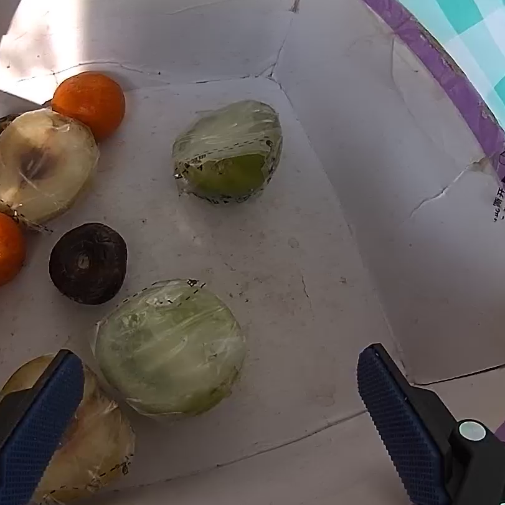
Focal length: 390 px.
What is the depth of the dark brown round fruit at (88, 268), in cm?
19.3
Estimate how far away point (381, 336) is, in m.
0.207
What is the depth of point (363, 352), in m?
0.111
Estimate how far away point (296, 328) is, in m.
0.203
